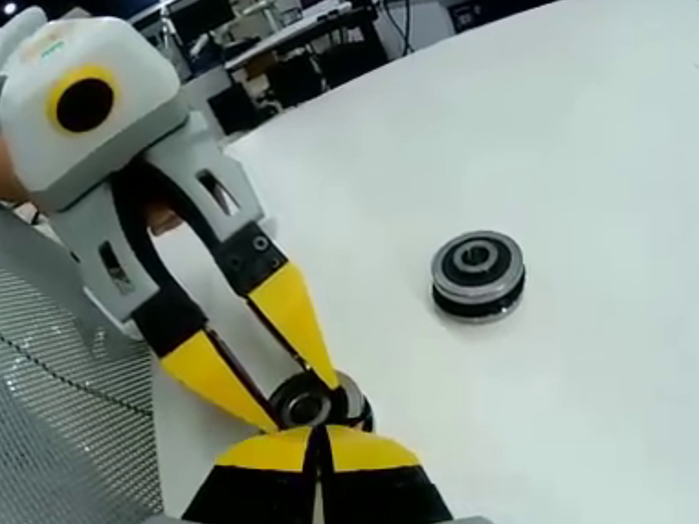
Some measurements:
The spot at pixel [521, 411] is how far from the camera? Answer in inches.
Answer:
Its depth is about 4.9 in.
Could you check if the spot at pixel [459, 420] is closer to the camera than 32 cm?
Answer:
Yes.
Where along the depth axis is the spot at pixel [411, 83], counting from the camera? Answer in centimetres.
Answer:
Its depth is about 45.8 cm.
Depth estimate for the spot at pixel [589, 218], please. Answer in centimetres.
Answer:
The depth is 17.9 cm.
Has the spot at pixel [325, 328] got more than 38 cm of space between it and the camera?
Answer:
No.
